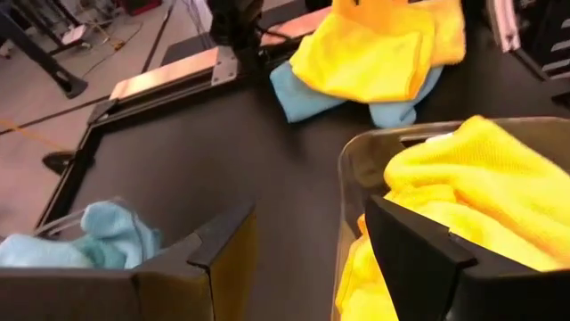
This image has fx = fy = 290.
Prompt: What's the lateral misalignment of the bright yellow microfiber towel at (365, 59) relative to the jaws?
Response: right by 9.3 centimeters

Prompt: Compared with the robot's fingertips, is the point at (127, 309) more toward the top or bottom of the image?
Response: bottom

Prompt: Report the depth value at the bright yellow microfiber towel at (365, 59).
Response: 38.2 centimeters

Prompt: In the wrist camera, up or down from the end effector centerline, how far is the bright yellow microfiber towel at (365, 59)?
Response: up by 5.5 centimeters

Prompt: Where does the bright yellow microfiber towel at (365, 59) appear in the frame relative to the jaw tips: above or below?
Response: above

